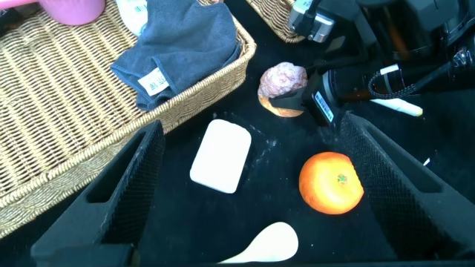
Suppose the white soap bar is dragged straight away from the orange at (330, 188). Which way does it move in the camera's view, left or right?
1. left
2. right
1.
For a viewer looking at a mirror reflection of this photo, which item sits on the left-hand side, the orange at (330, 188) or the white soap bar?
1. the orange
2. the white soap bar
1.
